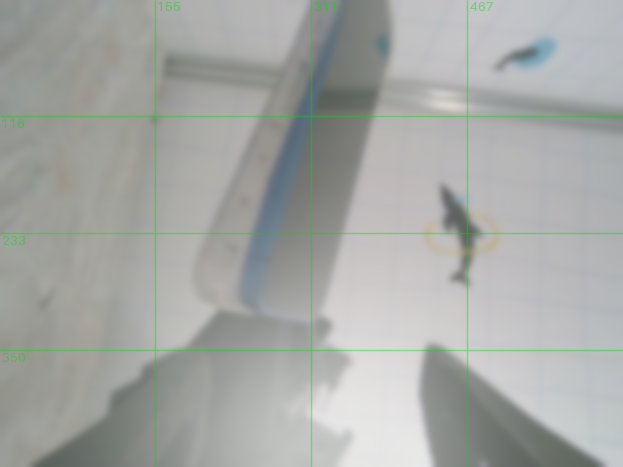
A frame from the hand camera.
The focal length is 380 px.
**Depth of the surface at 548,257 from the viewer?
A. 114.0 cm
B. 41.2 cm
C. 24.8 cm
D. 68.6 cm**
D

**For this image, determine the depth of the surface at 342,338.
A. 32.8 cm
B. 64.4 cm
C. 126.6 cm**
B

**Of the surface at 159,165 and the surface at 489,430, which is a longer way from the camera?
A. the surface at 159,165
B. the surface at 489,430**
A

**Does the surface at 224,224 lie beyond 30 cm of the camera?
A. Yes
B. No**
B

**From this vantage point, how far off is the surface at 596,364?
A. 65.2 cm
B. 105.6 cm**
A

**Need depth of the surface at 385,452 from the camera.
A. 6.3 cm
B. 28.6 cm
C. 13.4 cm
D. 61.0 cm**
D

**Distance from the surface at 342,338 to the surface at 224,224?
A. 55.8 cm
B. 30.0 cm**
A

